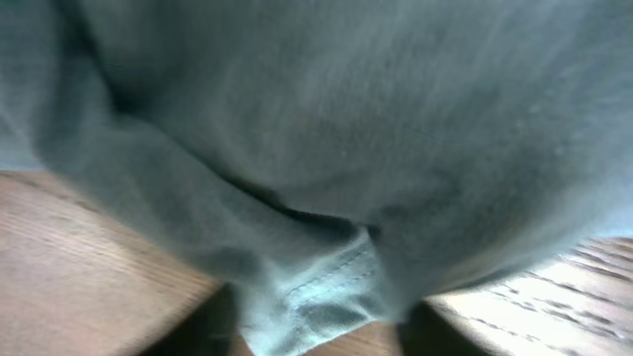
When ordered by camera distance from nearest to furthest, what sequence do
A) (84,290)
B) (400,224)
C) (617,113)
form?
(617,113), (400,224), (84,290)

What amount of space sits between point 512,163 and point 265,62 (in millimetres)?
62

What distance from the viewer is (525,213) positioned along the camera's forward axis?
0.238 ft

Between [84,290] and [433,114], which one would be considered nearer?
[433,114]

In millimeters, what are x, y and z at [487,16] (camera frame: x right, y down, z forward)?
(35, -32, 64)

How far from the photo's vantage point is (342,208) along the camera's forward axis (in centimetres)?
8.8

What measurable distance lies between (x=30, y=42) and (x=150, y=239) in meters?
0.07

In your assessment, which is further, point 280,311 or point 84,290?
point 84,290

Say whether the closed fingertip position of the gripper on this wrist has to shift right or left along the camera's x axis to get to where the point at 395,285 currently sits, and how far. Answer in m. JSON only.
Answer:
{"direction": "right", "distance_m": 0.022}

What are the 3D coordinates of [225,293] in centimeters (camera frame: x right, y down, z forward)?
(-2.2, 2.9, 7.9)

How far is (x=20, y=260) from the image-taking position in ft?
0.46

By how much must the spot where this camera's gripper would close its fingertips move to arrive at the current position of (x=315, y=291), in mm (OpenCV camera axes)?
(1, 0, 4)

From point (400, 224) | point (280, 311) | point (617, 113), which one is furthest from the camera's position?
point (280, 311)

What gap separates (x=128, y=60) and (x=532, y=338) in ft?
0.45

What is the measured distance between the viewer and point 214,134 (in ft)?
0.30

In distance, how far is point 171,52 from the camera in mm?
85

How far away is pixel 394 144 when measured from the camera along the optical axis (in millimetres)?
78

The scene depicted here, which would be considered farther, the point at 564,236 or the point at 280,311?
the point at 280,311

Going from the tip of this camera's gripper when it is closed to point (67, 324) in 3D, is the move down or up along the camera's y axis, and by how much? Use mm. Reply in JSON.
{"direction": "down", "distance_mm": 36}

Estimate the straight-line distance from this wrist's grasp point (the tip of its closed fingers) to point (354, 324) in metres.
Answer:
0.02

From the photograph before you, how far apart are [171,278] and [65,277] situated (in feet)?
0.19

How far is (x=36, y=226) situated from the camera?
12.9 centimetres

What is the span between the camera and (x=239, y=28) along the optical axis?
3.05 inches

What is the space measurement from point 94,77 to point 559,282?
14.0 centimetres

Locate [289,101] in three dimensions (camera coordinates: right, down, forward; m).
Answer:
(-0.006, -0.019, 0.080)

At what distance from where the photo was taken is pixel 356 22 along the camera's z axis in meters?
0.07

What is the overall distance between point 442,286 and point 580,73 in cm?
5.8
